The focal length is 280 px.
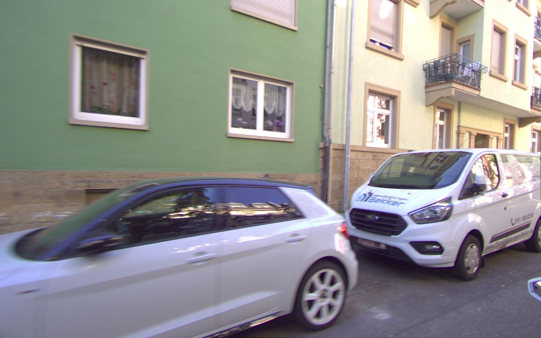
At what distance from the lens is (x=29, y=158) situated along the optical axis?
16.3ft

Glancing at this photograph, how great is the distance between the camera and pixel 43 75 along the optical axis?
5.03 meters

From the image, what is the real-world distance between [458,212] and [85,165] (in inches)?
254

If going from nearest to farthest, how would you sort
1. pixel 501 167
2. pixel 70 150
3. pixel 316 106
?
pixel 501 167 → pixel 70 150 → pixel 316 106

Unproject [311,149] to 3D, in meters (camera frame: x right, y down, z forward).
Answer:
(1.16, -0.61, 8.21)

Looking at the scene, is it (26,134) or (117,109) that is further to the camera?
(117,109)

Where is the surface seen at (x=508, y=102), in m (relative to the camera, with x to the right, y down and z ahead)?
(10.73, -2.97, 12.60)

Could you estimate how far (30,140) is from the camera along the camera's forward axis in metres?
4.94

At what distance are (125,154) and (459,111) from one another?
1317 centimetres

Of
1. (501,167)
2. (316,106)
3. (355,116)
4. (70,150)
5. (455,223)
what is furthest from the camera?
(355,116)

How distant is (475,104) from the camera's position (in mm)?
12894

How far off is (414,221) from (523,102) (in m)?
14.5

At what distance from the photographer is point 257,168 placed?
730 centimetres

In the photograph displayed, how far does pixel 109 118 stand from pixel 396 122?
9.04 meters

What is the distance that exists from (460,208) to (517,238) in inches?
135

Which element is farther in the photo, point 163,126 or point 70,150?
point 163,126

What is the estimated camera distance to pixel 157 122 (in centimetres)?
600

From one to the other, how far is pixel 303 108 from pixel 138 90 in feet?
14.1

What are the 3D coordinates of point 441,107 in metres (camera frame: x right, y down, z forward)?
(7.26, -2.63, 11.96)

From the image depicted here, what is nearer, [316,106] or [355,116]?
[316,106]

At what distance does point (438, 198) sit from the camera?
3957 millimetres

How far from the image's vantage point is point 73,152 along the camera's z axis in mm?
5295

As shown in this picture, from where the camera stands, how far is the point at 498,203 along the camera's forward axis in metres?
4.52
